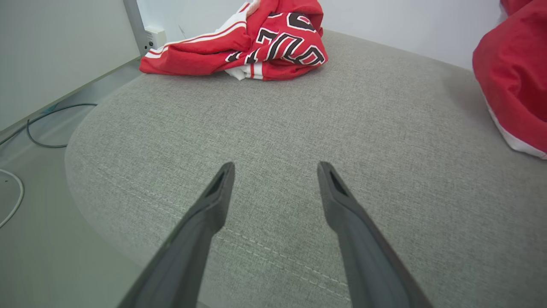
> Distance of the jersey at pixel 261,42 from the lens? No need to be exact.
It's 9 inches away.
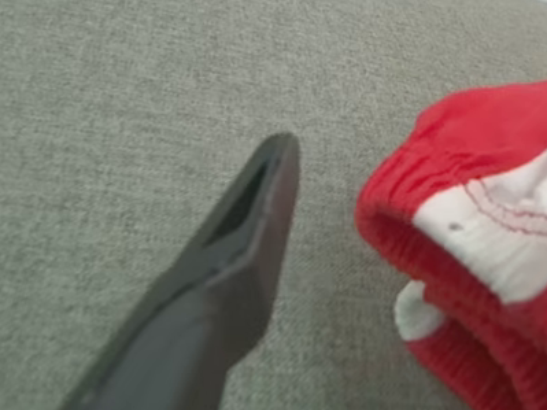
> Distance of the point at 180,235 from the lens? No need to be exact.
It's 6 inches away.
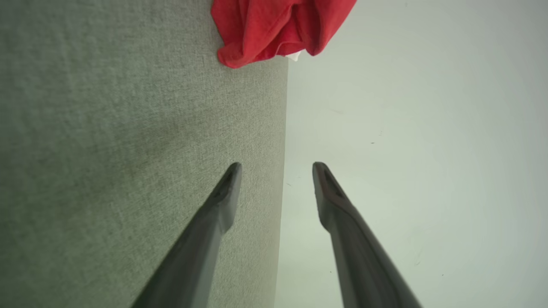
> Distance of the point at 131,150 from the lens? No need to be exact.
It's 4 inches away.
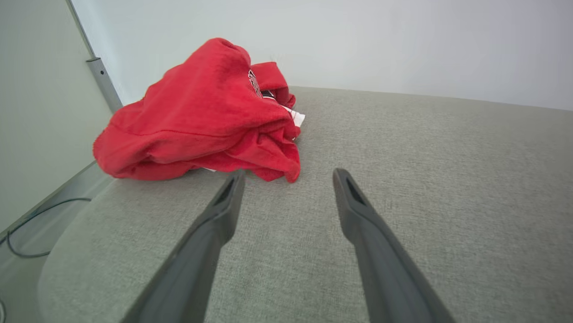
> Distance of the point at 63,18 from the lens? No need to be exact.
It's 23 inches away.
